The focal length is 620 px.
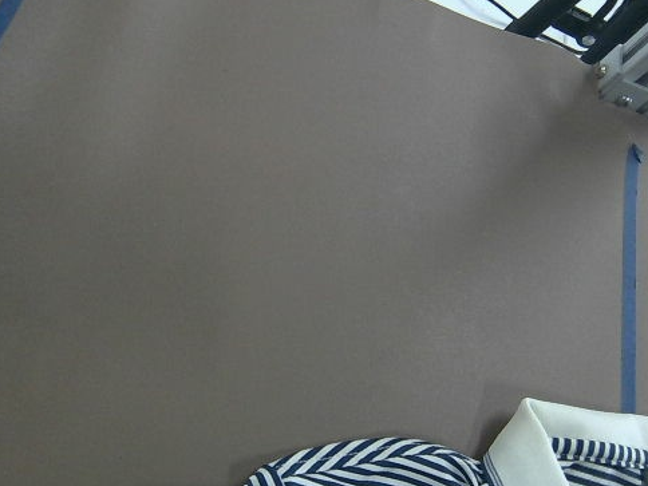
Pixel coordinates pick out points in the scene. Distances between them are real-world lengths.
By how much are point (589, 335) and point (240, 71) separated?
0.258m

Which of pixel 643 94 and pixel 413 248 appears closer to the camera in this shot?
pixel 413 248

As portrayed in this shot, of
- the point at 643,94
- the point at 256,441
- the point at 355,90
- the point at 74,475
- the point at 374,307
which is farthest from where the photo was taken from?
the point at 643,94

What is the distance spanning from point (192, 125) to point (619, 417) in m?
0.288

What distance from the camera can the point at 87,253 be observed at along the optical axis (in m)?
0.303

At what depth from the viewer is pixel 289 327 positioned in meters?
0.318

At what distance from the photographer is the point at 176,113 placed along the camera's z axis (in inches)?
13.66

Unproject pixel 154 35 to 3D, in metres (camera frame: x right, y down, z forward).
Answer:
(-0.098, -0.120, 0.363)

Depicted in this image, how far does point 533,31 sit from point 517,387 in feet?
1.190

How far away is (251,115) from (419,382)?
6.94 inches

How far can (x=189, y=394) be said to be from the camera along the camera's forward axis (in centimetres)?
29.1

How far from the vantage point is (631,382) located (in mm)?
365

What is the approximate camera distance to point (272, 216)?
340mm

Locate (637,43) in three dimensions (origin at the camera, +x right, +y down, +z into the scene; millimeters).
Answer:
(209, -133, 422)

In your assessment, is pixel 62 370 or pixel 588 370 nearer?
pixel 62 370

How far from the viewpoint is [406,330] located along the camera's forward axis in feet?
1.102

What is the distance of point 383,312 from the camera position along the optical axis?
336mm

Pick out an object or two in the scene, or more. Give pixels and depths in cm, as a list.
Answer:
- collar [552, 466]: 31.2 cm
